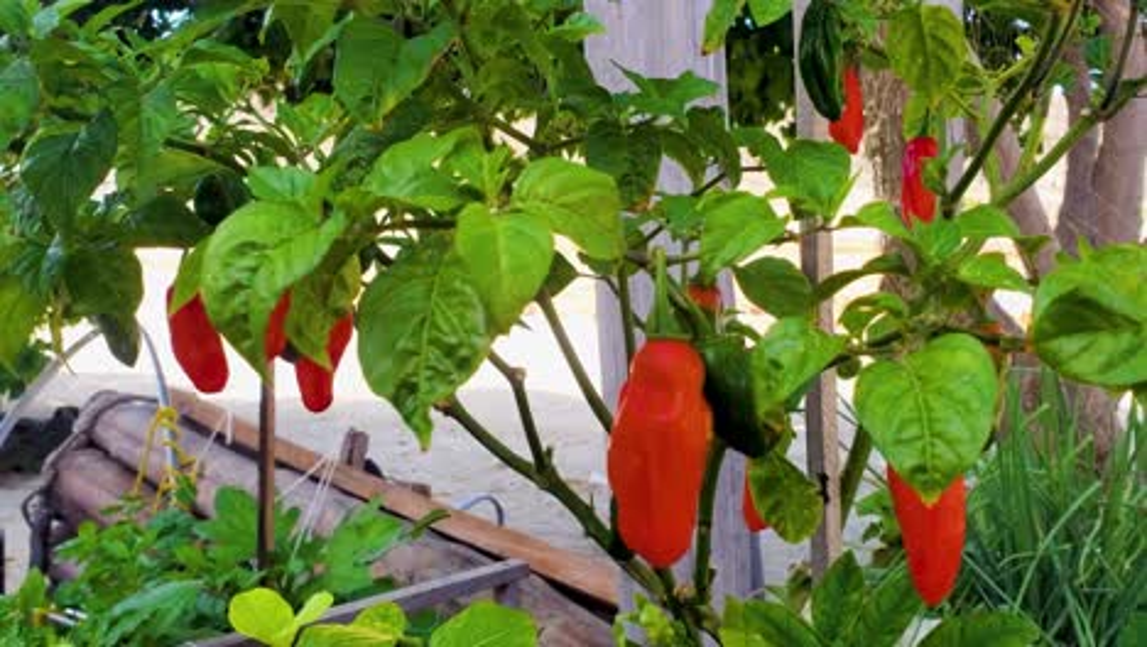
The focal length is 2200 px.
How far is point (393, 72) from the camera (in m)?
1.094
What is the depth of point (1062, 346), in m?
0.990
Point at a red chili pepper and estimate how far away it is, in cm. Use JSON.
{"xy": [660, 449], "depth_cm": 103.7}
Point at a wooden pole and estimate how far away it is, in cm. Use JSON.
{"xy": [265, 474], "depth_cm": 178.4}
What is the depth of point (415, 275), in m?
0.998
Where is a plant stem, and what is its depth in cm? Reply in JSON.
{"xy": [562, 496], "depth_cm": 126.5}
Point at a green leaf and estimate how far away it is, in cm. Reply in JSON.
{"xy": [422, 332], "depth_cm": 97.7}
